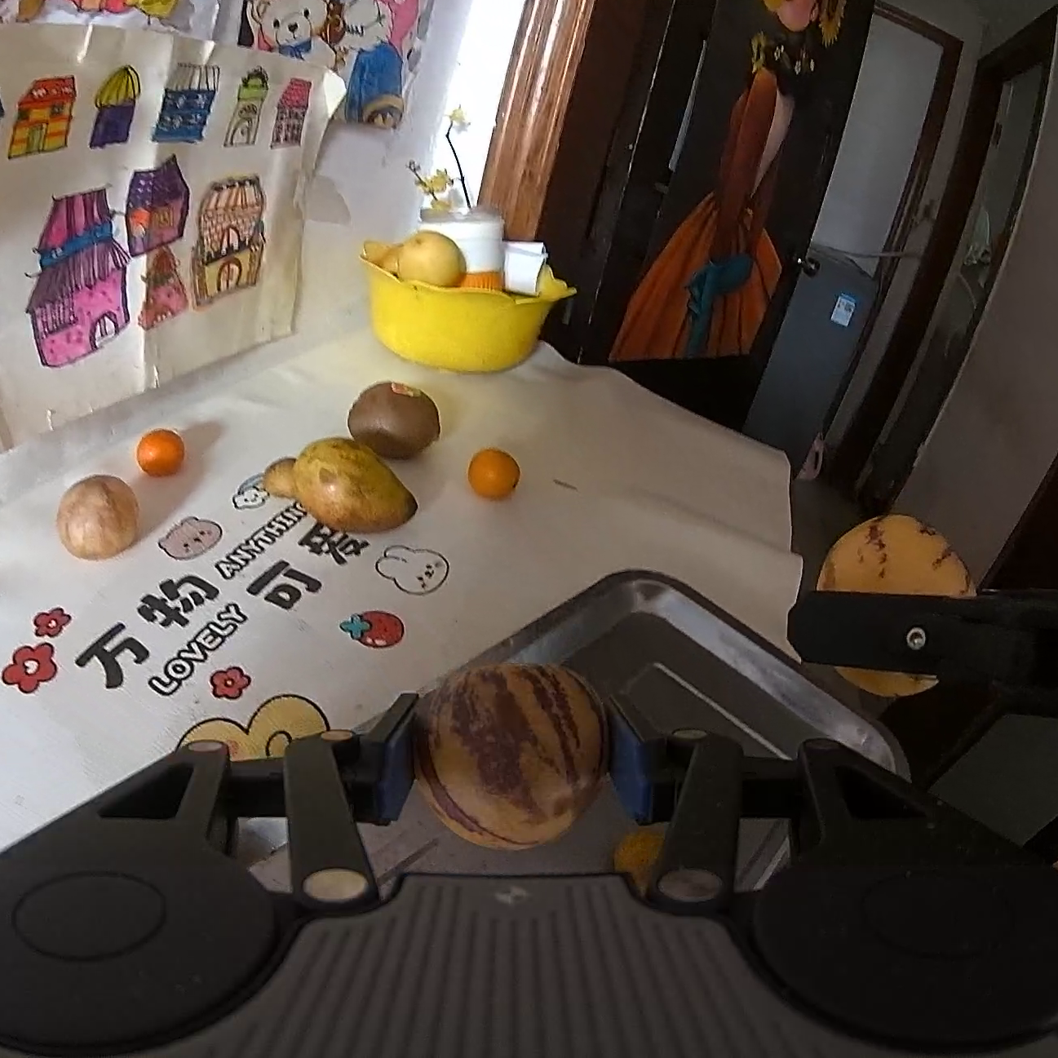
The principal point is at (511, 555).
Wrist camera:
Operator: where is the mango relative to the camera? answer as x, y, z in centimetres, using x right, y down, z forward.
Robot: -8.8, -4.4, 32.3
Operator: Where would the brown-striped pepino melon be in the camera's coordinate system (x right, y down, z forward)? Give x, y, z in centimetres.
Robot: -0.1, 3.6, 12.4
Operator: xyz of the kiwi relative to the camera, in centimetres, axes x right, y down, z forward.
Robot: -8.3, -9.9, 40.3
